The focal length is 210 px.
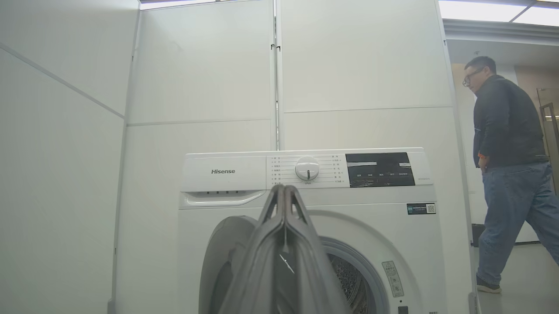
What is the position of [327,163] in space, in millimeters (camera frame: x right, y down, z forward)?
(101, 26, 439)

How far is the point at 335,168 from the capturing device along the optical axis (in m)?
0.437

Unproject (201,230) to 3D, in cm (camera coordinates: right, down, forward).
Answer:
(-14.4, 15.2, 40.9)

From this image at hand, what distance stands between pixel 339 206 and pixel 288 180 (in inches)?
4.46

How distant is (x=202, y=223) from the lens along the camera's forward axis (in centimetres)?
41.1

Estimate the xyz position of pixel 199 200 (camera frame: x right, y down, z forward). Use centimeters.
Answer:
(-15.1, 9.5, 41.7)

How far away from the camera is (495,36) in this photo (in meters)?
1.222

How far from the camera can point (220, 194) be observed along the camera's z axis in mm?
415

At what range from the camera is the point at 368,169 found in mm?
437

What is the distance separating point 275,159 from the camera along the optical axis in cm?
42.6

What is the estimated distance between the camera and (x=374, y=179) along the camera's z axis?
435 millimetres

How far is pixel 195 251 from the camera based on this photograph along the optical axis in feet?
1.324

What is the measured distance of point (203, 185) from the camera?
41.4 cm
